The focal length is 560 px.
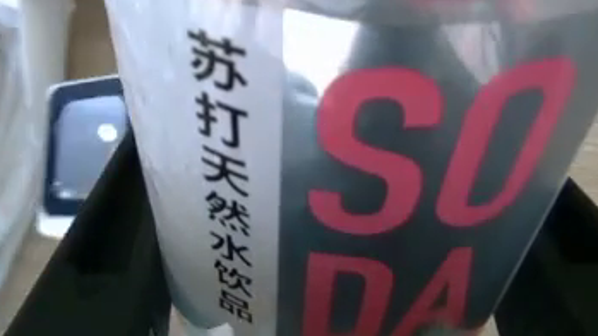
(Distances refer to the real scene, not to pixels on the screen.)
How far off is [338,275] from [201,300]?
24mm

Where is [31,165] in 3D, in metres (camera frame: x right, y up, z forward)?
(-0.216, 0.002, 0.440)

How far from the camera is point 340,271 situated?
0.069 metres

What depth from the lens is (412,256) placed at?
6.8 centimetres

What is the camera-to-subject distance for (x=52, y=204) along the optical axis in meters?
0.380

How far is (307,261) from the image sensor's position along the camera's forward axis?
0.068 m

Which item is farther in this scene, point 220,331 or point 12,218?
point 12,218

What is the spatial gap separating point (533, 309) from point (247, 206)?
0.049 meters

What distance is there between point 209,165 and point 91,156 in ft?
1.110

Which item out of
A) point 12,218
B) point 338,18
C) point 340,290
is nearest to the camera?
point 338,18

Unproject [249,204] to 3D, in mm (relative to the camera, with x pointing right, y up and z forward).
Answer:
(-6, -4, 63)

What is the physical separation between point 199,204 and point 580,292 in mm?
53

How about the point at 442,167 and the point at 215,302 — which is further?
the point at 215,302

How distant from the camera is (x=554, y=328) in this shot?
0.265 feet

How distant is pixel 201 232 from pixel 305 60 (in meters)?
0.031

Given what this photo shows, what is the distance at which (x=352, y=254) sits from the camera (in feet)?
0.219

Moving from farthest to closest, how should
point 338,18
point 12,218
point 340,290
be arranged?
1. point 12,218
2. point 340,290
3. point 338,18

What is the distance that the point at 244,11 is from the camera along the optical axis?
4.7 centimetres

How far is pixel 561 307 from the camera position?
7.8 centimetres

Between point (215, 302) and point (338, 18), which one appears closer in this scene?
point (338, 18)

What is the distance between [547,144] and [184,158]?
0.129ft

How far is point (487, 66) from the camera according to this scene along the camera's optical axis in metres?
0.050

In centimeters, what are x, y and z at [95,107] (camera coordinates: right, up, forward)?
(-14.1, 4.2, 37.8)
